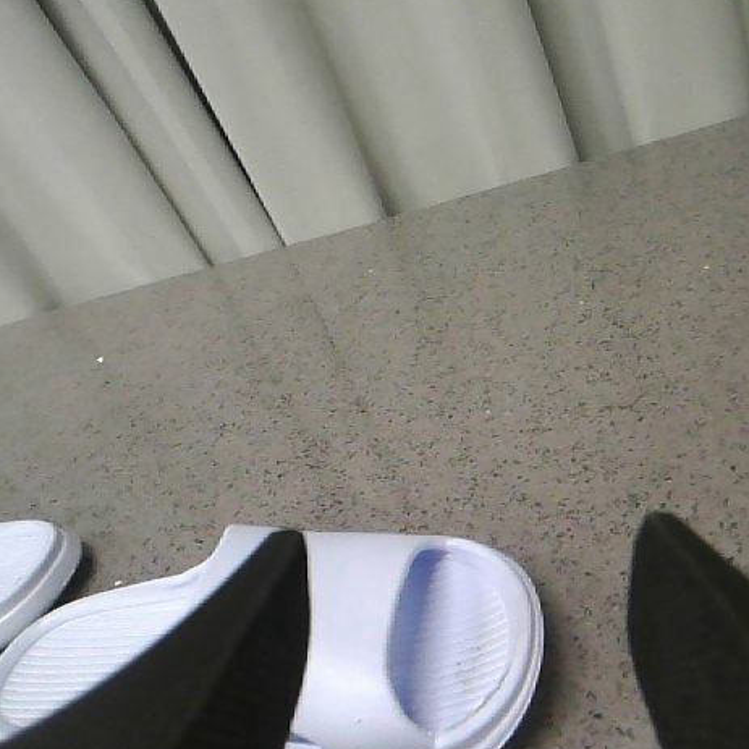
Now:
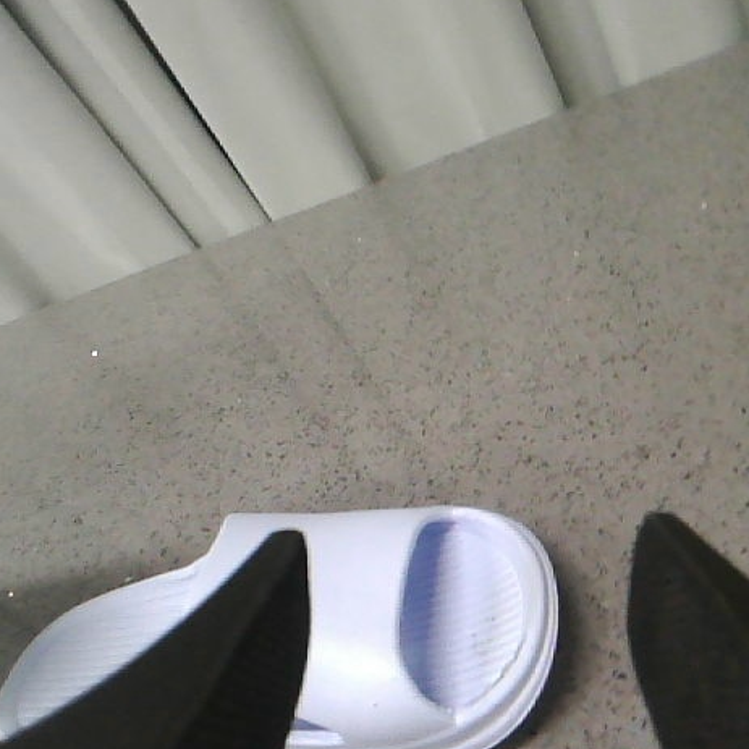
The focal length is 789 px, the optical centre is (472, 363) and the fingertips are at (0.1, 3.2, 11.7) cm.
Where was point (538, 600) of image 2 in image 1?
[524, 632]
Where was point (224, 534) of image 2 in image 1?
[223, 541]
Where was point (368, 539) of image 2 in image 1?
[363, 559]
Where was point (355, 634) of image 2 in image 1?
[346, 650]
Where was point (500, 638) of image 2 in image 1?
[485, 667]
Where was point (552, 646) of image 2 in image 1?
[535, 678]
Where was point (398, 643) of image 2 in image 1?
[387, 663]
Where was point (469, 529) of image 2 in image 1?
[461, 560]
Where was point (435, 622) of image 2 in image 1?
[422, 647]
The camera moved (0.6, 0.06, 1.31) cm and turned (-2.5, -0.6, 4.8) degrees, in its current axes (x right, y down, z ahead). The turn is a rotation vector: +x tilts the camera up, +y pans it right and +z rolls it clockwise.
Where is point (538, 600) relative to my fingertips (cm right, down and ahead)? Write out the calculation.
Match in image 1: (524, 632)
Lens distortion: small
Without the rotation = (524, 632) rotated by (2.5, 0.6, -4.8) degrees = (552, 589)
Shift in x = 552 − 538 = 14 px
Pixels from centre = 552 − 472 = 80 px
Depth = (focal length × move right − pixels from centre × move ahead) ÷ shift = (789 × 0.6 − 80 × 1.31) ÷ 14 = (473.4 − 104.8) ÷ 14 = 368.6 ÷ 14 = 26.3 cm
Right of the camera = (x − centre x) × depth ÷ focal length = (538 − 472) × 26.3 ÷ 789 = 2.2 cm
Down from the camera = (y − centre y) × depth ÷ focal length = (600 − 363) × 26.3 ÷ 789 = 7.9 cm
From the fingertips = (right, down, depth) − fingertips = (2.2, 7.9, 26.3) − (0.1, 3.2, 11.7) = (2.1, 4.7, 14.6) cm
Between the fingers? no
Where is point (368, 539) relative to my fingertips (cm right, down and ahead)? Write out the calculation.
Match in image 1: (363, 559)
Lens distortion: small
Without the rotation = (363, 559) rotated by (2.5, 0.6, -4.8) degrees = (388, 531)
Shift in x = 388 − 368 = 20 px
Pixels from centre = 388 − 472 = -84 px
Depth = (focal length × move right − pixels from centre × move ahead) ÷ shift = (789 × 0.6 − (-84) × 1.31) ÷ 20 = (473.4 − (-110.04)) ÷ 20 = 583.44 ÷ 20 = 29.2 cm
Right of the camera = (x − centre x) × depth ÷ focal length = (368 − 472) × 29.2 ÷ 789 = -3.8 cm
Down from the camera = (y − centre y) × depth ÷ focal length = (539 − 363) × 29.2 ÷ 789 = 6.5 cm
From the fingertips = (right, down, depth) − fingertips = (-3.8, 6.5, 29.2) − (0.1, 3.2, 11.7) = (-3.9, 3.3, 17.5) cm
Between the fingers? no
